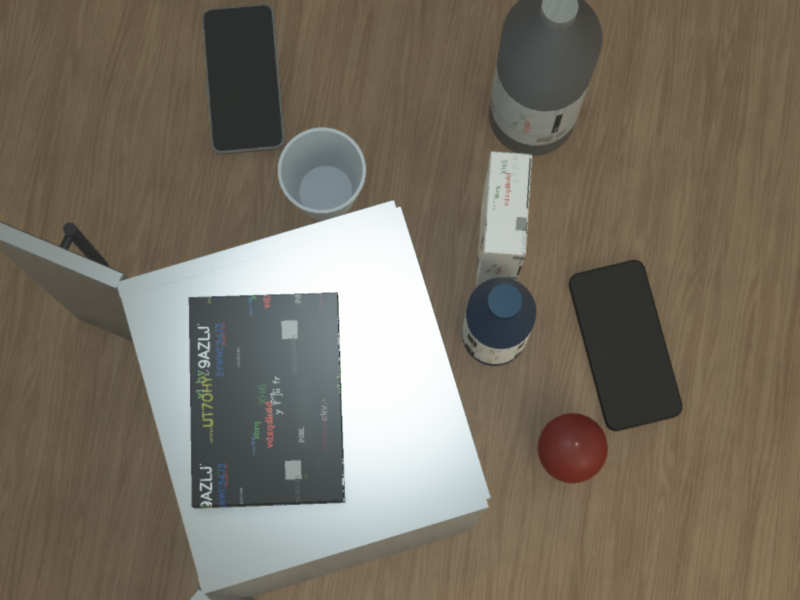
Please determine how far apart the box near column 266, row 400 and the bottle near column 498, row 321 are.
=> approx. 1.1 ft
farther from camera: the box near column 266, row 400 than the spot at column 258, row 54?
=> no
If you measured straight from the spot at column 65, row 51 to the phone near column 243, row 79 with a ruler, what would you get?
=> approx. 0.6 ft
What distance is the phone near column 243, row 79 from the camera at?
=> approx. 5.6 ft
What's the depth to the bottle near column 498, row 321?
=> approx. 5.0 ft
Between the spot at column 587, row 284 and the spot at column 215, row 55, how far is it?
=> approx. 1.4 ft
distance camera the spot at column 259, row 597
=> approx. 5.3 ft
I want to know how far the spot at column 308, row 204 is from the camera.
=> approx. 5.6 ft
